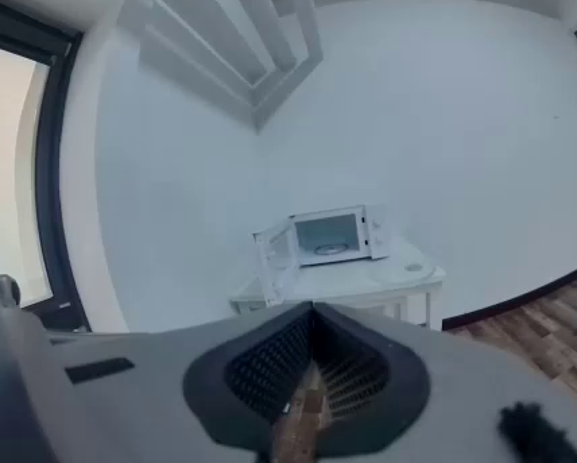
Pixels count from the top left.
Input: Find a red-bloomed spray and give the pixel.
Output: I can't see the red-bloomed spray here.
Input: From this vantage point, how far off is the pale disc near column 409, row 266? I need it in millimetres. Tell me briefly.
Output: The pale disc near column 409, row 266 sits about 701 millimetres away.
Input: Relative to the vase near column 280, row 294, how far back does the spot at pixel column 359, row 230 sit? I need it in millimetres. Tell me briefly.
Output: This image doesn't seem to have a vase in it.
